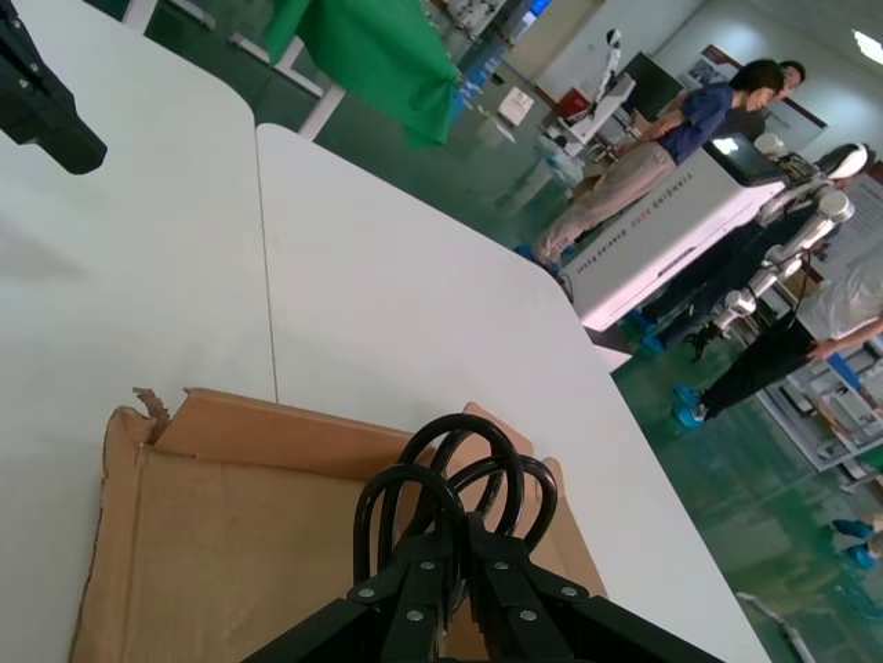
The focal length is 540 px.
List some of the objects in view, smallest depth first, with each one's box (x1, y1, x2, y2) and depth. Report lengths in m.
brown cardboard box: [70, 390, 604, 663]; 0.293 m
green cloth: [265, 0, 458, 144]; 1.602 m
white machine cabinet: [563, 135, 788, 332]; 1.828 m
black monitor: [705, 134, 789, 188]; 1.891 m
black monitor: [621, 52, 683, 120]; 5.163 m

